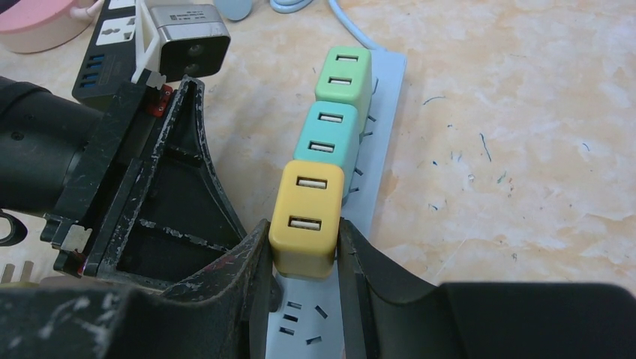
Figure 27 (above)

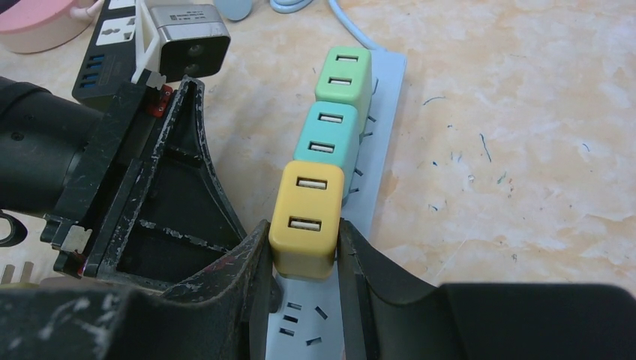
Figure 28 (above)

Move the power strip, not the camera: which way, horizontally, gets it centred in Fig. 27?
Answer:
right
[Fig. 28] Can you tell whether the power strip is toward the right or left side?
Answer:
left
